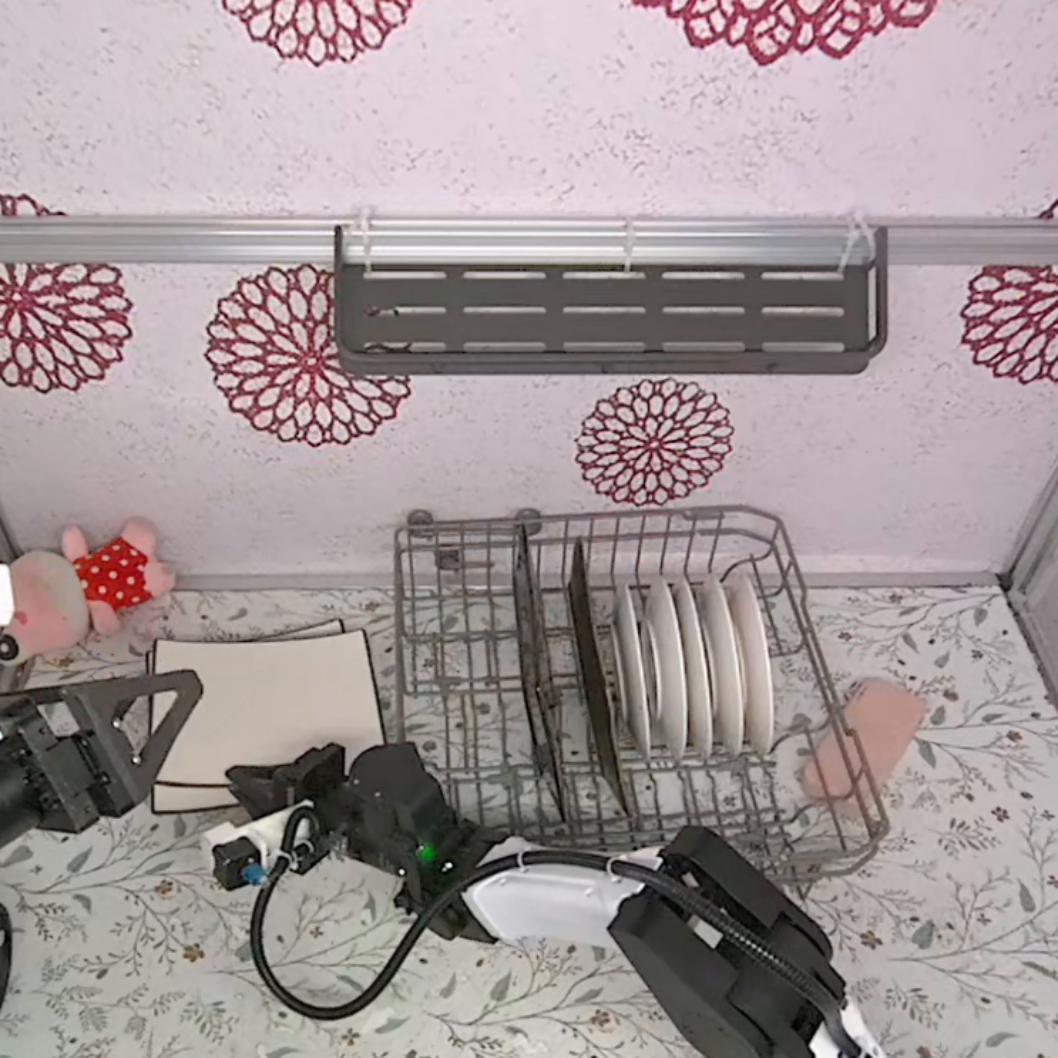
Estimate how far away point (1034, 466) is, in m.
1.171
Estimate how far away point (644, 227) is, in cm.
93.9
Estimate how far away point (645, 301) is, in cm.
95.1
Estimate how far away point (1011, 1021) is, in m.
0.908
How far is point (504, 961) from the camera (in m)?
0.939
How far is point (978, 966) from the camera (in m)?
0.937
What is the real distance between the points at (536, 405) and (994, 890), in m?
0.653
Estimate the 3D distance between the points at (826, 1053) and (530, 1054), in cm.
31.7
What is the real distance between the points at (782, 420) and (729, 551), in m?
0.185
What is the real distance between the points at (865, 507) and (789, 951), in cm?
72.2
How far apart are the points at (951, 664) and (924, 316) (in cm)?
37.4
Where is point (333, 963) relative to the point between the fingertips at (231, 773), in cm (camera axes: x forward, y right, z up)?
-0.2, 9.1, -16.8
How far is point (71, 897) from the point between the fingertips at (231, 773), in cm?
19.9
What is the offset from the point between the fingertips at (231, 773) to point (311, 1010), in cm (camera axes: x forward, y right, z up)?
-12.2, 9.0, -17.3
